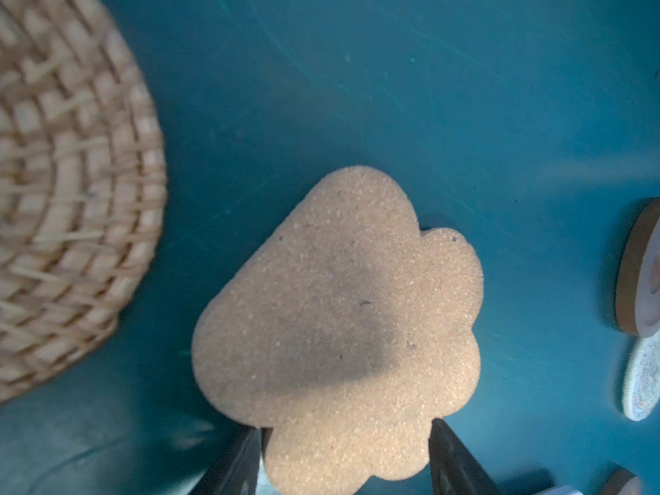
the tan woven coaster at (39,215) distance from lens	2.5 inches.
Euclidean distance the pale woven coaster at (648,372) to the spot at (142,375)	15.5 inches.
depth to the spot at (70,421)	2.8 inches.
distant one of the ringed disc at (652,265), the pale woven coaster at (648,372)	The pale woven coaster.
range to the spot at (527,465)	6.9 inches.
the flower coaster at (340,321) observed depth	3.6 inches.
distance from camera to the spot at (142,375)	3.0 inches.
